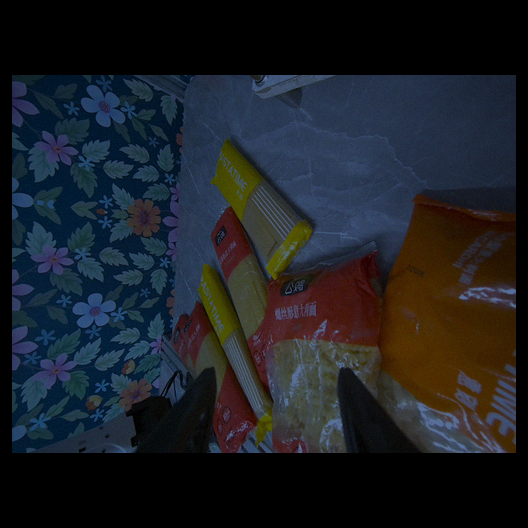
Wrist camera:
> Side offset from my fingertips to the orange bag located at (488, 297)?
Right: 132mm.
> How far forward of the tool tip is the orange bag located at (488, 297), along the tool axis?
44mm.
